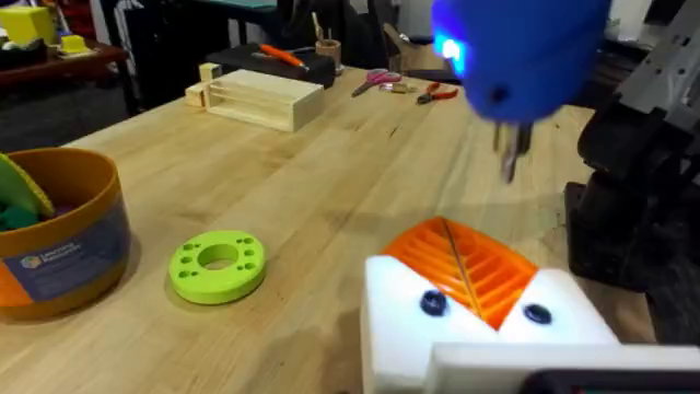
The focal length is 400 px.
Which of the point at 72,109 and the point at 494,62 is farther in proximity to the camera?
the point at 72,109

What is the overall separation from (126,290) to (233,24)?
6.741 feet

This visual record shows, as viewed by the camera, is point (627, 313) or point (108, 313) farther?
point (627, 313)

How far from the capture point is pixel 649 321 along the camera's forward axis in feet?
1.207

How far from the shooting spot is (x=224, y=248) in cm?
39.6

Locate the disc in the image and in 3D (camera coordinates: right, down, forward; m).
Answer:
(217, 266), at (-0.127, 0.064, 0.391)

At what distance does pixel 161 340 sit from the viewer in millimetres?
322

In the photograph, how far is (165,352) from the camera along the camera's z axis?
31.2 cm

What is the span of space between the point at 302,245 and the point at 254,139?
0.276m

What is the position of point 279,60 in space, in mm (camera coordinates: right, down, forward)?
(-139, -288, 818)

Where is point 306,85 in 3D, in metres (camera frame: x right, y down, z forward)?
(-0.073, -0.208, 0.720)

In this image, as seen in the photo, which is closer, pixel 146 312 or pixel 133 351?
pixel 133 351

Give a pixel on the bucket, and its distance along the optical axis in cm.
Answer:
[66, 246], 30.3 cm

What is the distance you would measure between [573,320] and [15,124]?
332.0cm

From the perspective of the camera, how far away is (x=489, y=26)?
3.98 inches

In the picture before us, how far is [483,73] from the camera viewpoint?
0.110m

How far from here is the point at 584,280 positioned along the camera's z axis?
1.338ft

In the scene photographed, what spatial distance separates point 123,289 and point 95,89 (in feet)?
11.298

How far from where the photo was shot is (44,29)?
1343 mm
